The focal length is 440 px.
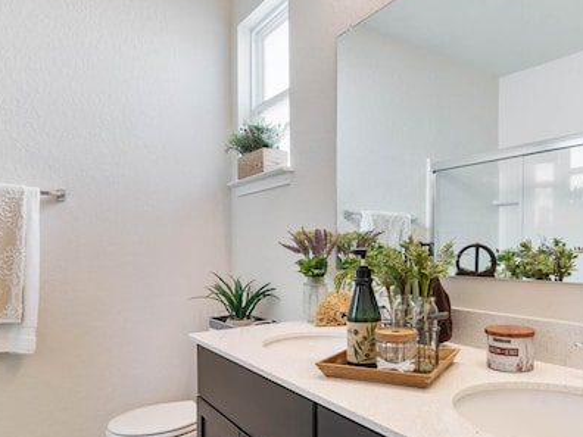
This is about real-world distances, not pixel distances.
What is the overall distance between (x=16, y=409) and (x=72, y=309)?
0.47 metres

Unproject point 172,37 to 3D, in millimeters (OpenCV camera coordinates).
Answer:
(-591, -928, 2477)

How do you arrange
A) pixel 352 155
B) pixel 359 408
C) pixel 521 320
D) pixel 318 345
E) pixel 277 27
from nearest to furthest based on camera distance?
pixel 359 408, pixel 521 320, pixel 318 345, pixel 352 155, pixel 277 27

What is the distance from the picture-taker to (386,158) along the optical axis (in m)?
1.48

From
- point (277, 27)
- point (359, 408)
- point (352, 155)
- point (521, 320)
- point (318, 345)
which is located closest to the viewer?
point (359, 408)

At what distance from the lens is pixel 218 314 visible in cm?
246

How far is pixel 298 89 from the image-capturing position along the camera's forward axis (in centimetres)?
198

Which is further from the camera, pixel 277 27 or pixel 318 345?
pixel 277 27

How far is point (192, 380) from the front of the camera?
2.37m

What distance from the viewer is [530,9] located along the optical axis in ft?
3.54

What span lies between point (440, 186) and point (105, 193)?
1669 mm

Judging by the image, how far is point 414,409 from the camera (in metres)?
0.70

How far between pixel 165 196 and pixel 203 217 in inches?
8.7

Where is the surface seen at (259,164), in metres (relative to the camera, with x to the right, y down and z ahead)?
(-0.13, -0.25, 2.13)

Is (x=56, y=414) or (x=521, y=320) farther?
(x=56, y=414)

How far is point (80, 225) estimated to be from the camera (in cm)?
222

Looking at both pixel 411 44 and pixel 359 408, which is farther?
pixel 411 44

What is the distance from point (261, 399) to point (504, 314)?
0.65 meters

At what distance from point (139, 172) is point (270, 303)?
0.94 meters

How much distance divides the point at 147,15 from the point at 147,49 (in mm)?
168

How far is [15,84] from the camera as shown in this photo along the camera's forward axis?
84.7 inches

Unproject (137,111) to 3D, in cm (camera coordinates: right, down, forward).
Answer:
(-74, -52, 237)

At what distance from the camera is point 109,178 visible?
2.29 m
